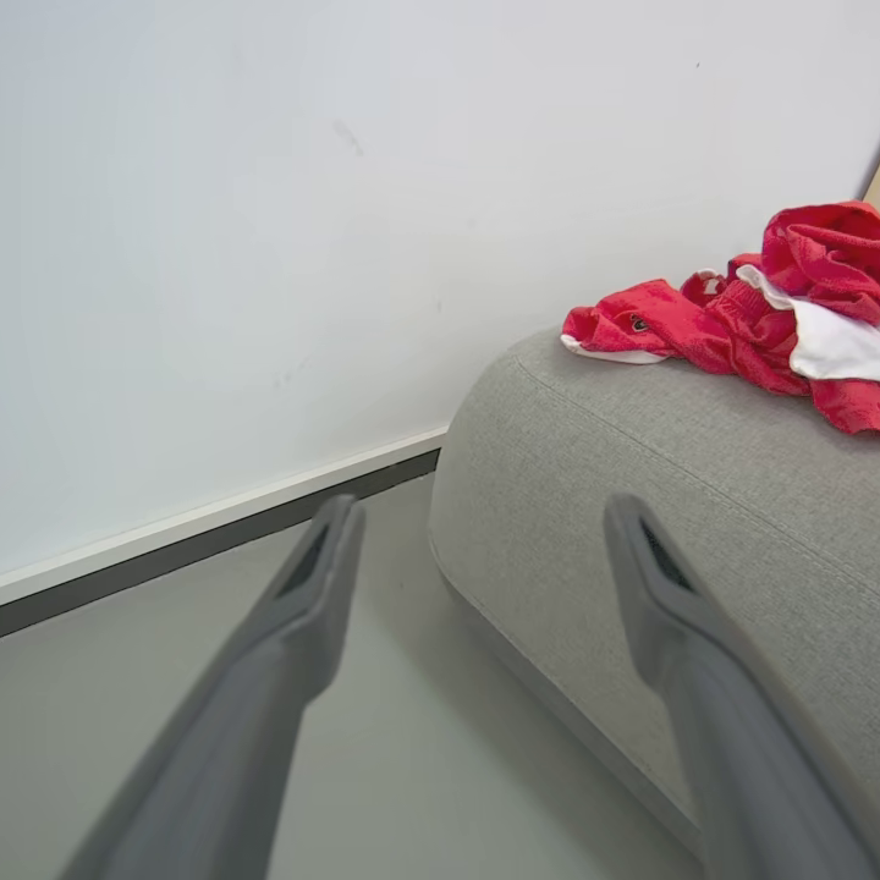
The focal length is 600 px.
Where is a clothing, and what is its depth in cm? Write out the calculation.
Location: (840, 315)
Endpoints: (763, 388), (817, 205)
Apparent size = √((817 − 763)² + (388 − 205)²) = 191 px
True size ≈ 13.6 cm
Depth = focal length × true size / apparent size = 600 × 13.6 / 191 = 42.7 cm
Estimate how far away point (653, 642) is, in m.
0.085
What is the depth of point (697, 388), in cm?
43.6
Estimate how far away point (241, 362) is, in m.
0.591
